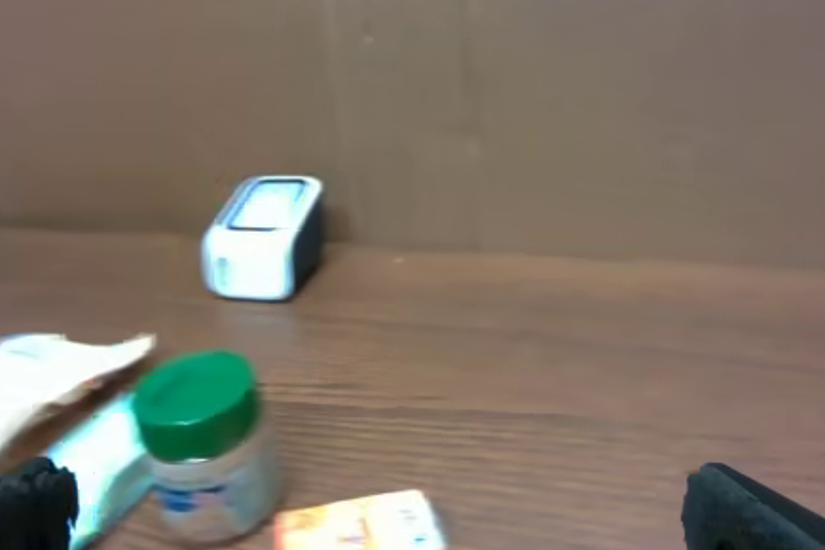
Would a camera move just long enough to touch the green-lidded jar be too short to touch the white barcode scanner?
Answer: yes
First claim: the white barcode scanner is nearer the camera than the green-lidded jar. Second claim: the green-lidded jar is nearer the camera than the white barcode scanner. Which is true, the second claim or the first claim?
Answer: the second claim
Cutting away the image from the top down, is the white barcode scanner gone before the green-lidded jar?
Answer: yes
